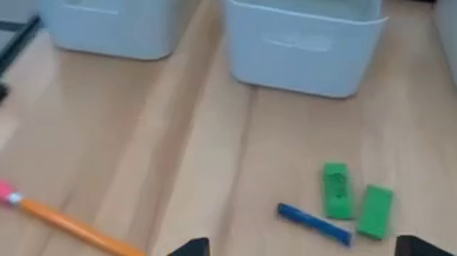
Viewed from the camera, which direction does the blue pen located at (315, 223) move if it trades places with the pencil located at (69, 226): left or right?
Answer:
Left.
Moving a pointer rightward across the image, is the blue pen located at (315, 223) reached after the pencil located at (69, 226)?
Answer:
Yes.
